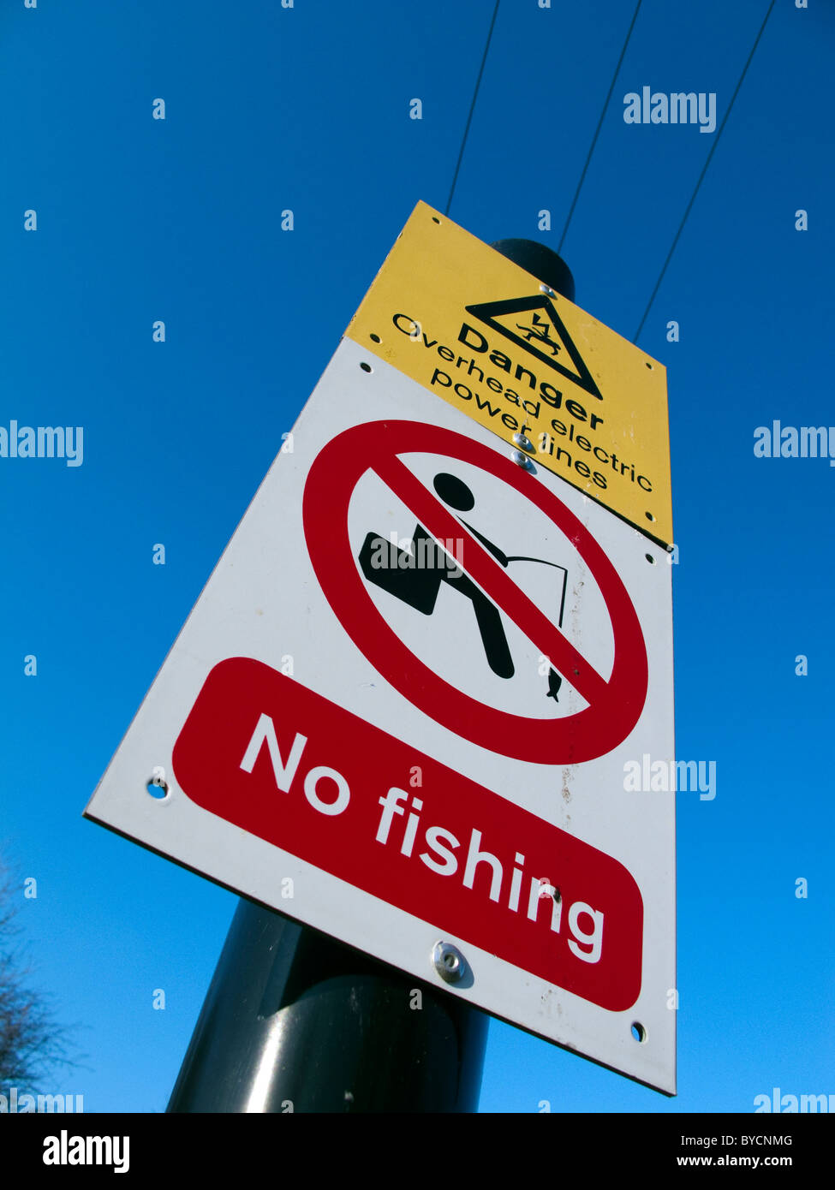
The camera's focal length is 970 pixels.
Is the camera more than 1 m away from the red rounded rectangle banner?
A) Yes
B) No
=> B
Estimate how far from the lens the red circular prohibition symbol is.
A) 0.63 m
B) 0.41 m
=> A
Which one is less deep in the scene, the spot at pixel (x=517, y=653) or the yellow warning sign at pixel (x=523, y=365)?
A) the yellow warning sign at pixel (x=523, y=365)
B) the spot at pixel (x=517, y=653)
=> B
